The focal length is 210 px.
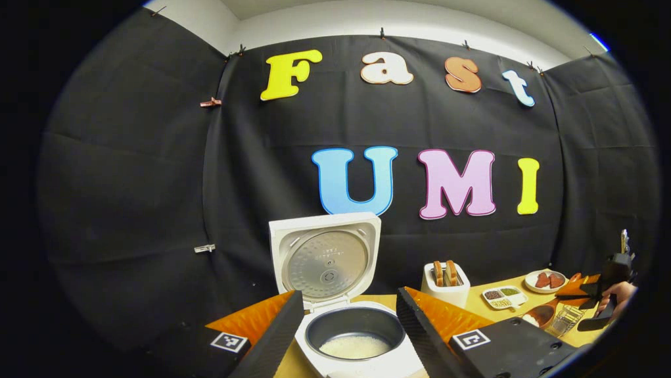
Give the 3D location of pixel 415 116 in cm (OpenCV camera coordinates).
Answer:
(32.7, -34.2, 77.7)

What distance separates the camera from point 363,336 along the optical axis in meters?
0.391

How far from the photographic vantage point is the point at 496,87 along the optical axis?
0.689 metres

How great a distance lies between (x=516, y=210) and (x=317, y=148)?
0.934 metres

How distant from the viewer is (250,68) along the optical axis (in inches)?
33.77

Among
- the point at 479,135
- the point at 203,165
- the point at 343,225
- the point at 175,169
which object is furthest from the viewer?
the point at 203,165

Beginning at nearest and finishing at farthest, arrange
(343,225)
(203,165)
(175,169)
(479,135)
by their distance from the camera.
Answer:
(343,225)
(175,169)
(479,135)
(203,165)

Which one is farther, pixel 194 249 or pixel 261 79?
pixel 261 79

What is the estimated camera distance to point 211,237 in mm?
801

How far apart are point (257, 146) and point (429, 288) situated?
864mm

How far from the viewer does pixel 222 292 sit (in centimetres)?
77.9

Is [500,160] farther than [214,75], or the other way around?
[214,75]

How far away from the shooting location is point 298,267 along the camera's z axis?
38.7 centimetres

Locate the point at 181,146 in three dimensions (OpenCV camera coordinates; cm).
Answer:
(-63.9, -20.5, 68.6)

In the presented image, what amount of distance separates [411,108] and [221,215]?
0.966 metres

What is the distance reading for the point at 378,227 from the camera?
444 mm

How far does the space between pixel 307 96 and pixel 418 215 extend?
0.720 meters

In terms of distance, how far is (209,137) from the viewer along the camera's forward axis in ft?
2.723

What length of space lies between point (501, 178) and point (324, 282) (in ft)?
2.733

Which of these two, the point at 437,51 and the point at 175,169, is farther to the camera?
the point at 437,51

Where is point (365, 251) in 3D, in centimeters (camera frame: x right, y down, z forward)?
(6.8, 16.0, 45.2)

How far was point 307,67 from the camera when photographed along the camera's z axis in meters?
0.830

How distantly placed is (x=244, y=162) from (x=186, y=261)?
53.8 centimetres
